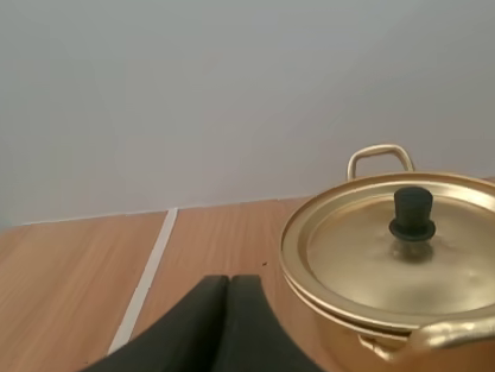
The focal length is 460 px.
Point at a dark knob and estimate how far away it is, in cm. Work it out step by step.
Position in the image: (411, 225)
Opposite edges: (412, 187), (412, 241)
Span in pixels = 241 - 187 = 54 px
Actual span ≈ 3.3 cm
Depth = focal length * actual span / span in pixels = 460 * 3.3 / 54 = 28.1 cm
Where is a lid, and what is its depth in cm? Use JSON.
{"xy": [403, 251], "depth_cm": 27.0}
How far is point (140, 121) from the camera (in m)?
0.464
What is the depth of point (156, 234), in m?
0.469
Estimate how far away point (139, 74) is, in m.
0.441
